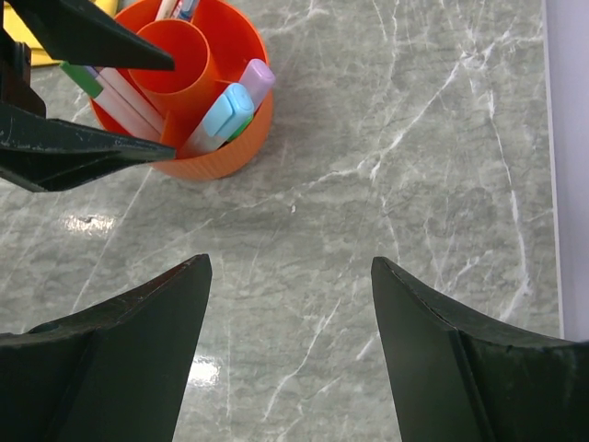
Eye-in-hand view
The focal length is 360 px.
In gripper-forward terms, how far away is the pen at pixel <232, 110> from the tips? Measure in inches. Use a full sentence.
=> The forward offset of the pen at pixel <232, 110> from the gripper's fingertips along the tool axis is 4.7 inches.
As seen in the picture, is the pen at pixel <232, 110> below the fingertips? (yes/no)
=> No.
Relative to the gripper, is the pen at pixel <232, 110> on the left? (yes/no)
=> yes
